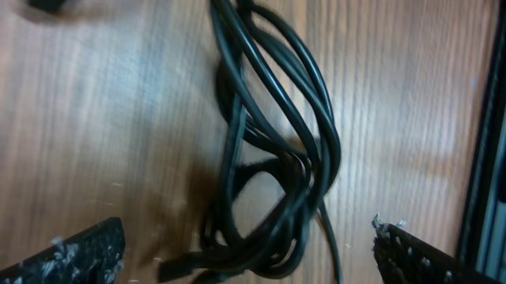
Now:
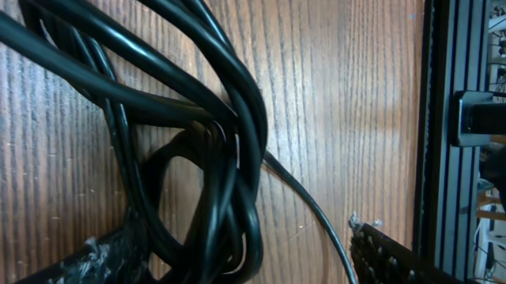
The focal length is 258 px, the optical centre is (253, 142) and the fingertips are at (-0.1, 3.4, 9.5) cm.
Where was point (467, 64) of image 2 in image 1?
out of view
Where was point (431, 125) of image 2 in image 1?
[481, 179]
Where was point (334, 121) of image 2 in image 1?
[388, 163]
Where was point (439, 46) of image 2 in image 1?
[498, 111]
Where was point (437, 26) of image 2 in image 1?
[498, 93]
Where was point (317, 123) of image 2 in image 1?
[374, 163]
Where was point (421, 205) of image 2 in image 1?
[462, 252]
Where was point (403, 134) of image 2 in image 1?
[452, 183]
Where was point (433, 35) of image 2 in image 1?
[493, 99]
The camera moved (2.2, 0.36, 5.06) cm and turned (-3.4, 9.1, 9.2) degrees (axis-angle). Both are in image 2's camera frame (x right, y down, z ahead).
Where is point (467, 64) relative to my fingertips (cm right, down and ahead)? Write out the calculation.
Same point in image 1: out of view, so can't triangulate
Estimated depth ≈ 21.6 cm
Right of the camera ≈ 18.2 cm
Down from the camera ≈ -6.7 cm
From the fingertips = (right, down, depth) - fingertips = (18.2, -6.7, 21.6) - (-0.1, 3.4, 9.5) = (18.3, -10.1, 12.1) cm
Between the fingers? no
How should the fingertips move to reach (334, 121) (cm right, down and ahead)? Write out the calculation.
Same point in image 1: (388, 163)
Lens distortion: small
With the camera's turn undone = (388, 163) rotated by (3.4, -9.1, -9.2) degrees = (340, 130)
Parallax in y = 130 - 121 = 9 px, too small to triangulate
Estimated depth ≈ 18.2 cm
Right of the camera = (x - centre x) × depth / focal length = (334 - 253) × 18.2 / 258 = 5.7 cm
Down from the camera = (y - centre y) × depth / focal length = (121 - 142) × 18.2 / 258 = -1.5 cm
From the fingertips = (right, down, depth) - fingertips = (5.7, -1.5, 18.2) - (-0.1, 3.4, 9.5) = (5.8, -4.9, 8.7) cm
Between the fingers? no
